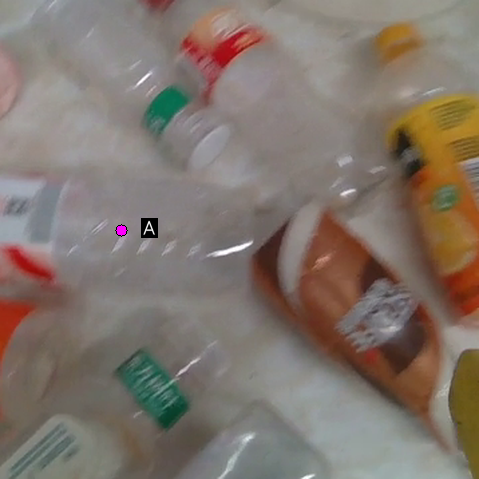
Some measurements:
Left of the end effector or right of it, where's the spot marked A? left
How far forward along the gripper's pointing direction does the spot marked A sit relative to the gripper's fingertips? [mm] 178
